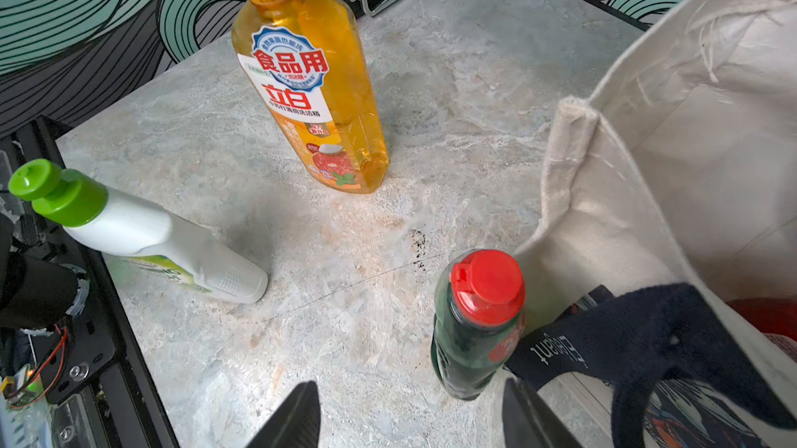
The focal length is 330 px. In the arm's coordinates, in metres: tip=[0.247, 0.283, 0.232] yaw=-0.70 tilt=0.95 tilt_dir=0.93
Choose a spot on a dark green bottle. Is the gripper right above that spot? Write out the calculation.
Dark green bottle: at (481, 286)
Where the gripper would land: (425, 400)
Gap right in the picture: about 0.027 m
Gap up in the picture: about 0.039 m
Picture right, in the arm's axes = (cos(yaw), sin(yaw)) = (cos(-0.70), sin(-0.70)) = (0.765, -0.644)
Picture up, in the arm's axes = (-sin(yaw), cos(yaw)) = (0.644, 0.765)
Move = gap right * picture right + gap up * picture up = 0.027 * (0.765, -0.644) + 0.039 * (0.644, 0.765) = (0.046, 0.012) m
Target = tip + move = (0.247, 0.283) + (0.046, 0.012) = (0.293, 0.295) m
Distance to move = sqrt(0.046^2 + 0.012^2) = 0.048 m
Lined up (within 0.02 m)? 0.048 >= 0.02, so no
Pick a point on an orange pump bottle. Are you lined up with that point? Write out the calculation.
Orange pump bottle: at (293, 33)
Where the gripper would land: (425, 400)
Gap right in the picture: about -0.076 m
Gap up in the picture: about 0.193 m
Picture right, in the arm's axes = (cos(yaw), sin(yaw)) = (cos(-0.70), sin(-0.70)) = (0.765, -0.644)
Picture up, in the arm's axes = (-sin(yaw), cos(yaw)) = (0.644, 0.765)
Move = gap right * picture right + gap up * picture up = -0.076 * (0.765, -0.644) + 0.193 * (0.644, 0.765) = (0.066, 0.197) m
Target = tip + move = (0.247, 0.283) + (0.066, 0.197) = (0.313, 0.480) m
Distance to move = sqrt(0.066^2 + 0.197^2) = 0.208 m
Lined up (within 0.02 m)? 0.208 >= 0.02, so no
